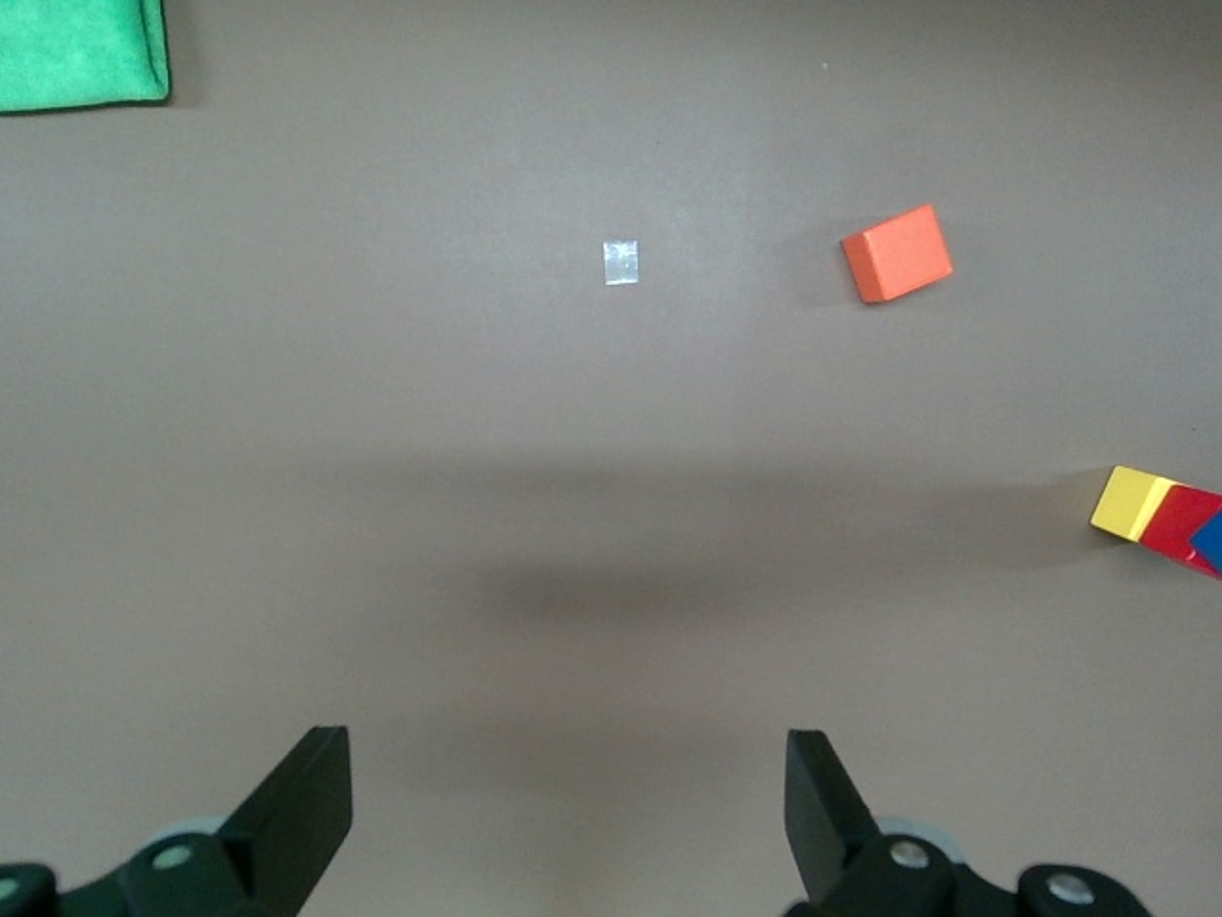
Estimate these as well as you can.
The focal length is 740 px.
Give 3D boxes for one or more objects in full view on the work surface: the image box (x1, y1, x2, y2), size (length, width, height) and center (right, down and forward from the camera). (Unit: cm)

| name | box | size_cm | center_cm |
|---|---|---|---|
| orange cube | [842, 204, 953, 304] | [6.0, 4.9, 4.8] | [19.5, -14.0, 51.6] |

